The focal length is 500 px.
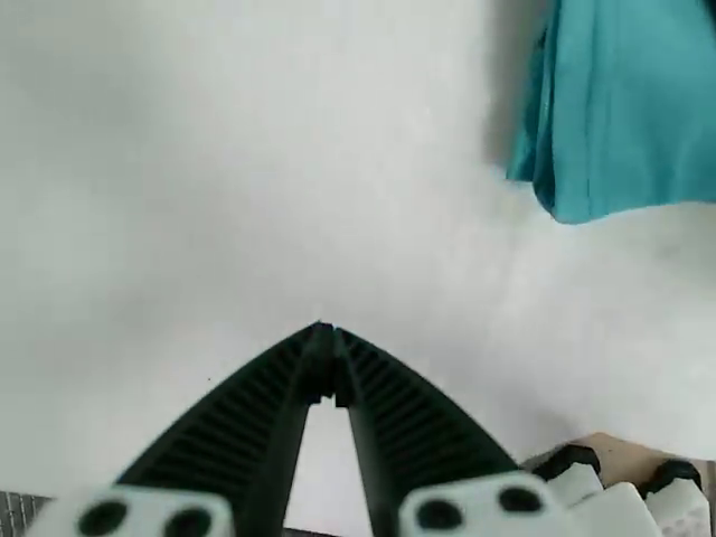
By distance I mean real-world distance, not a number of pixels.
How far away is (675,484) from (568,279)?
0.127 m

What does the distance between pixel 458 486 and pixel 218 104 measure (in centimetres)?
15.8

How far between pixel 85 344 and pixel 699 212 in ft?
0.878

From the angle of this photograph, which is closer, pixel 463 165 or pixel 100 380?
pixel 463 165

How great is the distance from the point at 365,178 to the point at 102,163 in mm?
102

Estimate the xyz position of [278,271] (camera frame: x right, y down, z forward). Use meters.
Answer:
(-0.034, 0.001, 0.215)

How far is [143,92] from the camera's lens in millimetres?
186

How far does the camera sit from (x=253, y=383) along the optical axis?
10.6cm

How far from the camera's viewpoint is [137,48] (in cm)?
18.0

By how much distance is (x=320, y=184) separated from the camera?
19.9 cm

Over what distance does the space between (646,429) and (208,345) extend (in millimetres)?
214

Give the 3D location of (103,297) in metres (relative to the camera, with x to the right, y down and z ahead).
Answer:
(-0.109, 0.012, 0.219)

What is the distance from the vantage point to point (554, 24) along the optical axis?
0.166m

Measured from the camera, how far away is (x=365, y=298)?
0.722 feet

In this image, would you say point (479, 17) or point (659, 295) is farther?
point (659, 295)

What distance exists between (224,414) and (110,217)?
14.0cm

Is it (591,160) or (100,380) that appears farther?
(100,380)

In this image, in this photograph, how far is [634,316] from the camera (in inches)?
8.80

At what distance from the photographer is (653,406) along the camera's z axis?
0.796 ft

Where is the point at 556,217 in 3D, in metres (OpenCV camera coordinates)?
(0.072, -0.018, 0.184)

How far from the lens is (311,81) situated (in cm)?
18.4
